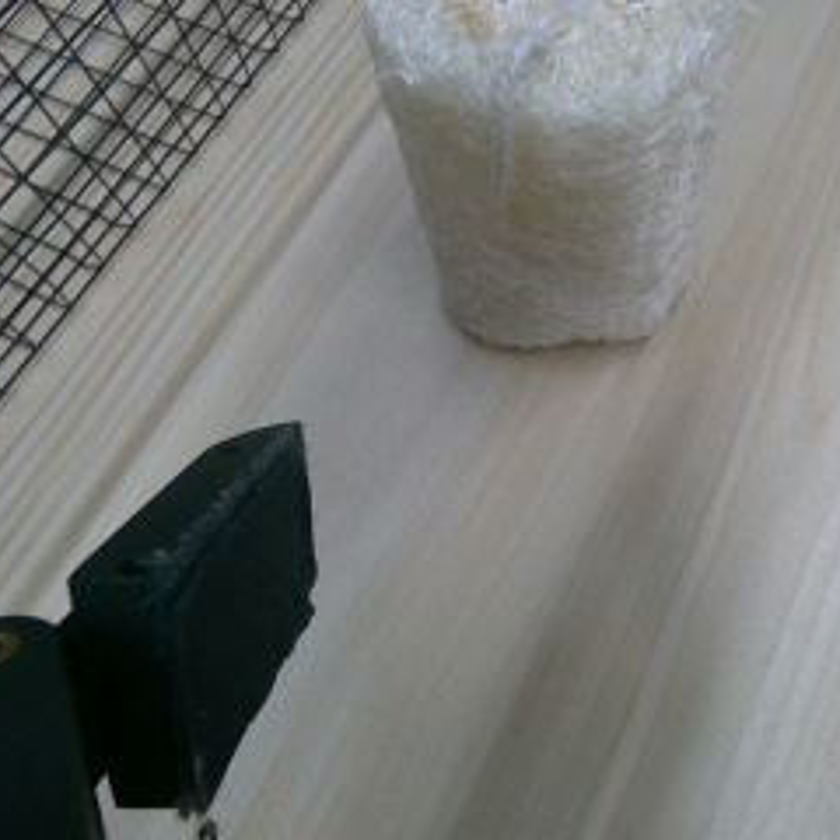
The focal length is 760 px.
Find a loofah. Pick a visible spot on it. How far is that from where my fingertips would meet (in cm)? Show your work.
Where the fingertips would meet: pixel (597, 463), depth ≈ 11.2 cm
Loofah: pixel (551, 96), depth ≈ 10.6 cm
Ahead = object depth − fingertip depth = 10.6 − 11.2 = -0.6 cm
Right of the fingertips ≈ -0.7 cm
Down from the fingertips ≈ -5.2 cm
Distance = √(ahead² + right² + down²) = √((-0.6)² + (-0.7)² + (-5.2)²) = 5.3 cm
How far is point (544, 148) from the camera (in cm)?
11.2
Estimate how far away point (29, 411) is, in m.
0.179
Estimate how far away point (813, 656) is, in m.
0.159
